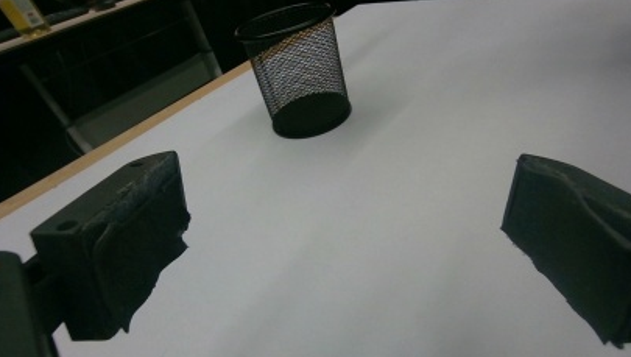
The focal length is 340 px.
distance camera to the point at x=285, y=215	24.7cm.
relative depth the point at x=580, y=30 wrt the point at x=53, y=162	-107.7cm.
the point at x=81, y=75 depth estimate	151.8cm.
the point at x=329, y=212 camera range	23.7cm.
